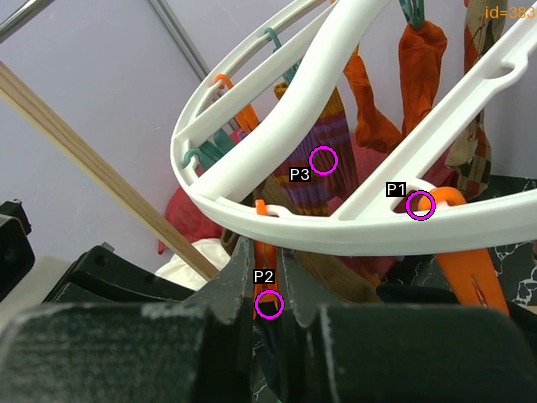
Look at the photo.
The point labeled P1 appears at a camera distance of 100 mm.
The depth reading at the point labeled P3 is 349 mm.
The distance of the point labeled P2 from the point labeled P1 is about 115 mm.
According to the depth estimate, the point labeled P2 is 188 mm from the camera.
